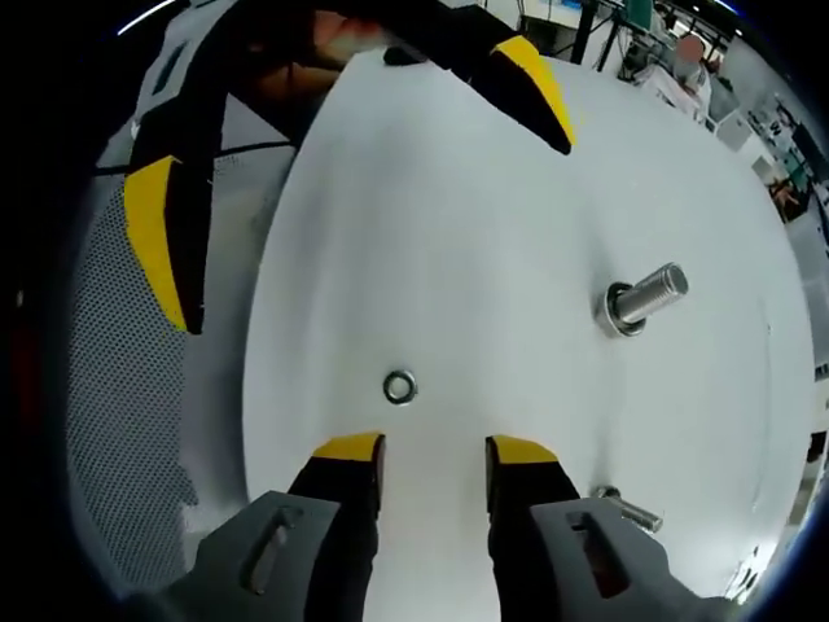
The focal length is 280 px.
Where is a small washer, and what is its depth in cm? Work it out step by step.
Pixel: (398, 385)
Opposite edges: (384, 388), (416, 388)
Apparent span = 416 − 384 = 32 px
Actual span ≈ 1.8 cm
Distance from the camera = focal length × actual span / apparent span = 280 × 1.8 / 32 = 15.8 cm
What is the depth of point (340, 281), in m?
0.17
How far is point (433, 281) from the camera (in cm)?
16.4
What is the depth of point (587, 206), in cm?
17.6
